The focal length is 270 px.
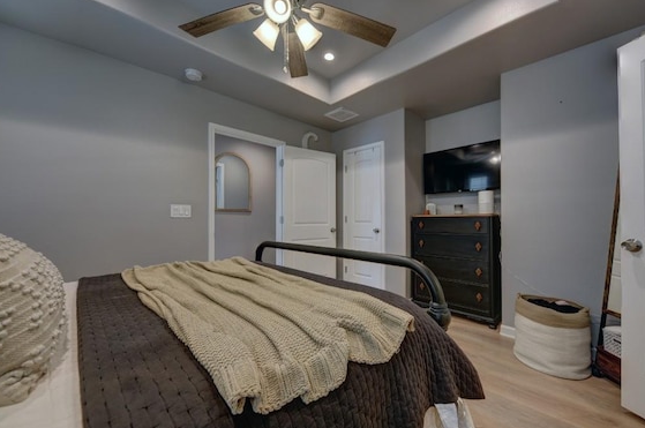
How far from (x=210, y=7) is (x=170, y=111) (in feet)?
3.22

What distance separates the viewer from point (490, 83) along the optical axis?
264 cm

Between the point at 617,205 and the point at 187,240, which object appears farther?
the point at 187,240

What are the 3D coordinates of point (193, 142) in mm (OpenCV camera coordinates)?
(-1276, -707, 2819)

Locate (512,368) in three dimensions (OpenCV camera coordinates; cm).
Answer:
(135, 109, 185)

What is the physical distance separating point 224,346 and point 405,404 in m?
0.55

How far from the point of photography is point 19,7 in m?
1.88

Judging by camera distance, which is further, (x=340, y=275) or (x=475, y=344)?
(x=340, y=275)

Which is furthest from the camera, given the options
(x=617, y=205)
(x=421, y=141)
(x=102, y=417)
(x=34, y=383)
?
(x=421, y=141)

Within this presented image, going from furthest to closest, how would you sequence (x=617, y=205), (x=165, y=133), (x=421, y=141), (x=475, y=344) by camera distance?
(x=421, y=141)
(x=165, y=133)
(x=475, y=344)
(x=617, y=205)

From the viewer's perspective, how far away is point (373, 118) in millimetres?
3614

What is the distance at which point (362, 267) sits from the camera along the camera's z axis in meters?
3.69

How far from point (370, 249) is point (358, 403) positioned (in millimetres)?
2987

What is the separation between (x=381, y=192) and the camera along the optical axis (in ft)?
11.5

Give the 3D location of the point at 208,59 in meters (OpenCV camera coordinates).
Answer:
(-0.95, -1.29, 2.38)

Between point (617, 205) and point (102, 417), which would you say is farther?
point (617, 205)

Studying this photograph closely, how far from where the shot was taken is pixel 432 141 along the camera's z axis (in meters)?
3.55

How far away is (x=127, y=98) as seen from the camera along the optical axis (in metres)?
2.48

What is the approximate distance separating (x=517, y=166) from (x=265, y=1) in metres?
2.34

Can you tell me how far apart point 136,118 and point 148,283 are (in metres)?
1.89

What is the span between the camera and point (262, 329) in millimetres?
743

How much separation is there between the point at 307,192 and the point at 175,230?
163 centimetres

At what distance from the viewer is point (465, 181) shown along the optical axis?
3081 millimetres
